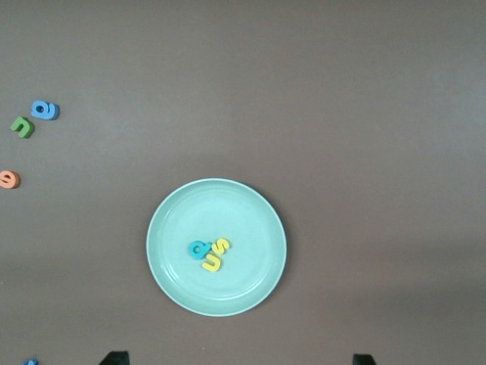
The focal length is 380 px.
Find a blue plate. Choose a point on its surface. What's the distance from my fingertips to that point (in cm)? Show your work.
Where the fingertips would meet: pixel (244, 362), depth ≈ 16.4 cm
Blue plate: pixel (206, 210), depth ≈ 54.6 cm
Forward = object depth − fingertip depth = 54.6 − 16.4 = 38.2 cm
Right of the fingertips ≈ -7.9 cm
Down from the fingertips ≈ -8.0 cm
Total distance = √(forward² + right² + down²) = √(38.2² + (-7.9)² + (-8.0)²) = 39.8 cm
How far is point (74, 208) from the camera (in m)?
0.56
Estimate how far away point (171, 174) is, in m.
0.55
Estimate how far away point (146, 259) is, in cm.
56.6
